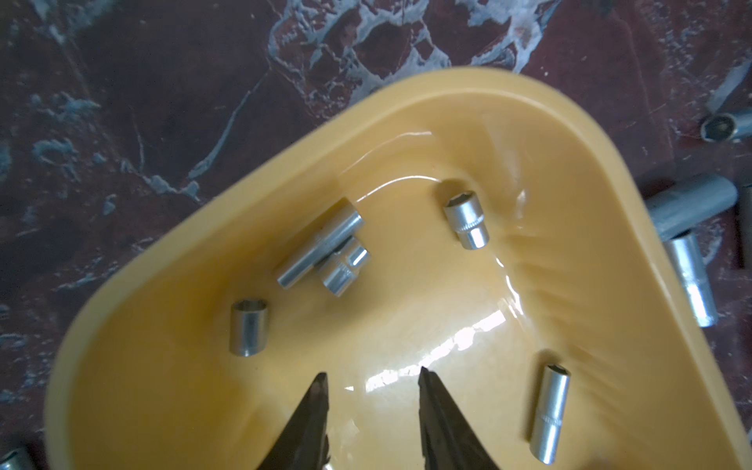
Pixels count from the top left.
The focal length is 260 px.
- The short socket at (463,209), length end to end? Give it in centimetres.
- 2.5 centimetres
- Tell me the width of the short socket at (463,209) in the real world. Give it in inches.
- 0.6 inches
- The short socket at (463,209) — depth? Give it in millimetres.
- 117 millimetres
